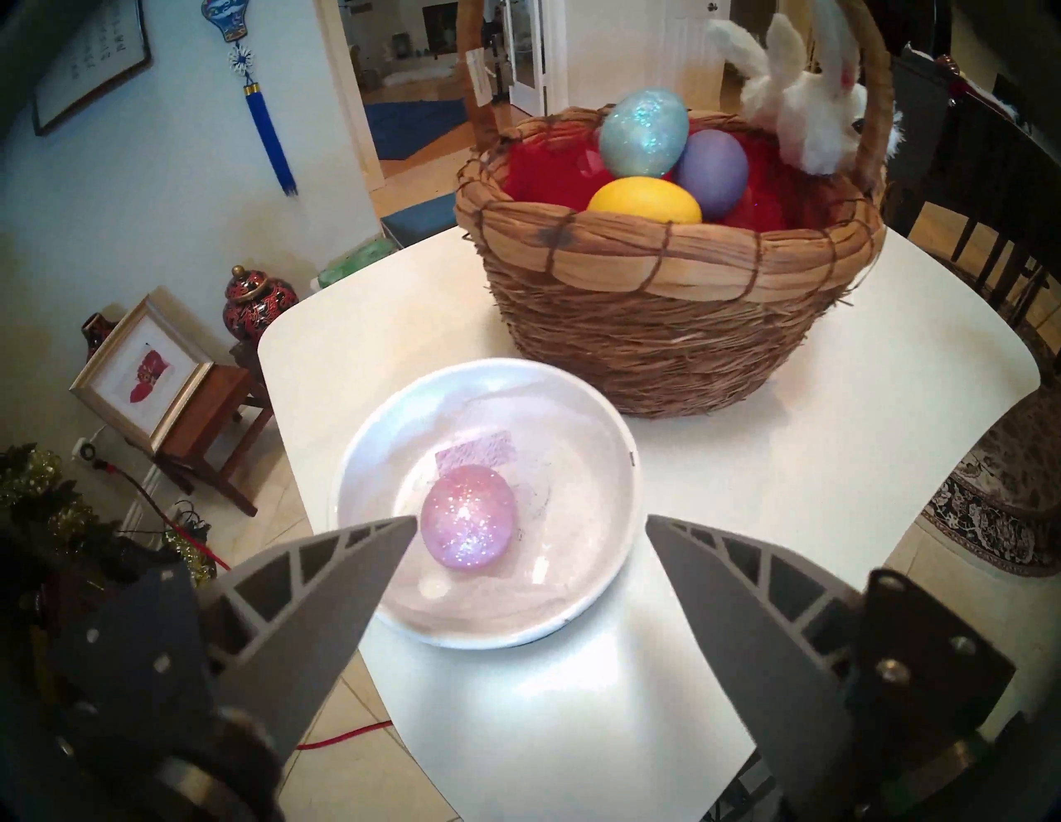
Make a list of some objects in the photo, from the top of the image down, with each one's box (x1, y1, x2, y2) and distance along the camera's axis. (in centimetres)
brown wicker basket: [456, 0, 892, 417], 17.6 cm
white plush bunny: [709, 0, 867, 175], 17.7 cm
blue glitter egg: [599, 88, 689, 178], 17.2 cm
purple egg: [674, 130, 749, 220], 18.1 cm
yellow egg: [588, 176, 702, 224], 17.0 cm
red and black vase: [223, 265, 298, 347], 99.5 cm
white bowl: [329, 359, 642, 649], 21.6 cm
small wooden stool: [154, 364, 273, 517], 94.3 cm
pink glitter egg: [420, 465, 516, 569], 16.1 cm

